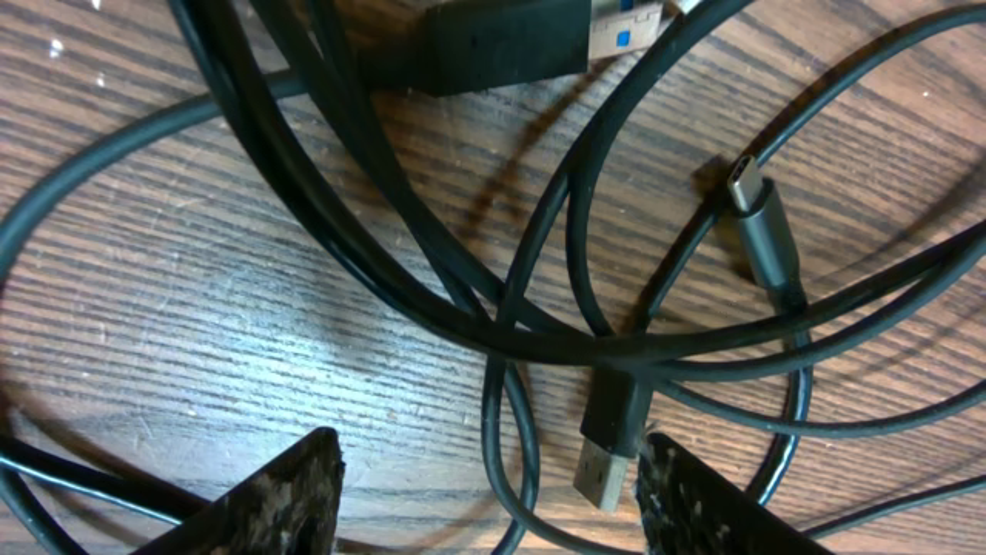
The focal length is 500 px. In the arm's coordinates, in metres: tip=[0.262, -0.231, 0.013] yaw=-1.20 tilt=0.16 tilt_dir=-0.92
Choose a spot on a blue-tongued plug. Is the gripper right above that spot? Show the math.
Blue-tongued plug: pixel (510, 39)
Spot straight below the gripper: (476, 389)
Offset right in the image ≈ 0.004 m
Offset up in the image ≈ 0.072 m
Image right, in the arm's axes = (cos(yaw), sin(yaw)) = (cos(-1.20), sin(-1.20)) = (0.362, -0.932)
Image up, in the arm's axes = (-sin(yaw), cos(yaw)) = (0.932, 0.362)
Move = offset right × image right + offset up × image up = 0.004 × (0.362, -0.932) + 0.072 × (0.932, 0.362) = (0.069, 0.022) m
New position = tip + move = (0.262, -0.231) + (0.069, 0.022) = (0.331, -0.209) m
Length of the move = √(0.069² + 0.022²) = 0.072 m
Lined up (within 0.02 m)? 0.072 ≥ 0.02, so no
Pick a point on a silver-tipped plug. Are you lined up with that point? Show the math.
Silver-tipped plug: pixel (613, 440)
Spot straight below the gripper: (476, 389)
Offset right in the image ≈ 0.026 m
Offset up in the image ≈ -0.002 m
Image right, in the arm's axes = (cos(yaw), sin(yaw)) = (cos(-1.20), sin(-1.20)) = (0.362, -0.932)
Image up, in the arm's axes = (-sin(yaw), cos(yaw)) = (0.932, 0.362)
Move = offset right × image right + offset up × image up = 0.026 × (0.362, -0.932) + (-0.002) × (0.932, 0.362) = (0.008, -0.025) m
New position = tip + move = (0.262, -0.231) + (0.008, -0.025) = (0.270, -0.256) m
Length of the move = √(0.008² + (-0.025)²) = 0.026 m
Lined up (within 0.02 m)? 0.026 ≥ 0.02, so no
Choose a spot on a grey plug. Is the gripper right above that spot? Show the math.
Grey plug: pixel (761, 224)
Spot straight below the gripper: (476, 389)
Offset right in the image ≈ 0.055 m
Offset up in the image ≈ 0.041 m
Image right, in the arm's axes = (cos(yaw), sin(yaw)) = (cos(-1.20), sin(-1.20)) = (0.362, -0.932)
Image up, in the arm's axes = (-sin(yaw), cos(yaw)) = (0.932, 0.362)
Move = offset right × image right + offset up × image up = 0.055 × (0.362, -0.932) + 0.041 × (0.932, 0.362) = (0.058, -0.036) m
New position = tip + move = (0.262, -0.231) + (0.058, -0.036) = (0.320, -0.267) m
Length of the move = √(0.058² + (-0.036)²) = 0.068 m
Lined up (within 0.02 m)? 0.068 ≥ 0.02, so no
